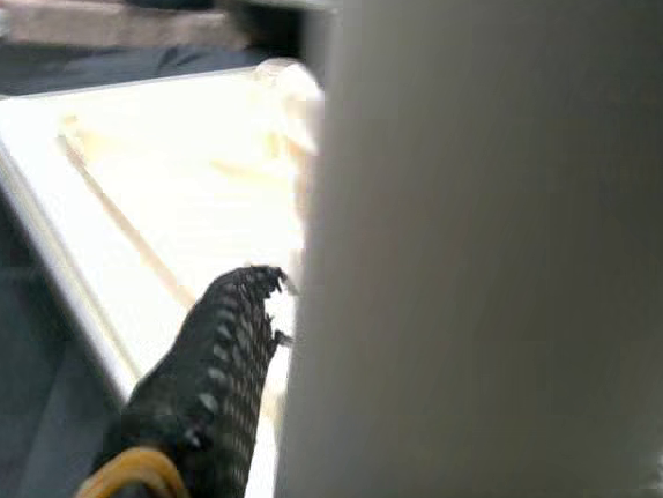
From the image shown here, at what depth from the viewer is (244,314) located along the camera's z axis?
77mm

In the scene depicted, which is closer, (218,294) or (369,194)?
(369,194)

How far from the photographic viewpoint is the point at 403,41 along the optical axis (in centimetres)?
4.6

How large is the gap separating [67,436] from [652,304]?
226 mm

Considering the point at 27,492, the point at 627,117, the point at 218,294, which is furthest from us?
the point at 27,492

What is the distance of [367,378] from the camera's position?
0.06 meters

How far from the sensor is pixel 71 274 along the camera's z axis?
239 millimetres

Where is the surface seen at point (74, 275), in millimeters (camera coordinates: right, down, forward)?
(-132, 14, 238)

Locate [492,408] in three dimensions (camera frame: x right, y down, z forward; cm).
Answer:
(2.1, 2.1, 6.1)

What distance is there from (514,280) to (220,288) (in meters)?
0.05

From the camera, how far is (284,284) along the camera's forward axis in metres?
0.10

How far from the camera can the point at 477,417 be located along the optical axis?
6.2cm

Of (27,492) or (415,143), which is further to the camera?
(27,492)

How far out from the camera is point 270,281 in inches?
3.73

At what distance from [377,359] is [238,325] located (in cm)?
2.4

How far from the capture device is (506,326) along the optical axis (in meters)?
0.06

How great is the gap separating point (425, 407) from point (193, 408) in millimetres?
31
